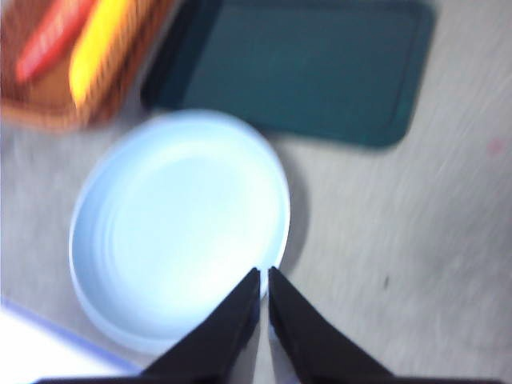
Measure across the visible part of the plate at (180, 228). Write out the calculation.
Actual size ~ 20.2 cm
Edge pixels: (76, 293), (273, 150)
Size in pixels = sqrt((273 - 76)**2 + (293 - 150)**2) = 243 px
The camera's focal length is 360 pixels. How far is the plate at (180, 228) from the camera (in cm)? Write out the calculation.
Distance = focal length * actual size / size in pixels = 360 * 20.2 / 243 = 29.9 cm
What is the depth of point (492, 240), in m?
0.252
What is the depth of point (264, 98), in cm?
33.4
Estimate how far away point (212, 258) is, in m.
0.300
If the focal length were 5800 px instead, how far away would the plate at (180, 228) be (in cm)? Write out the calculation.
Distance = focal length * actual size / size in pixels = 5800 * 20.2 / 243 = 482.1 cm
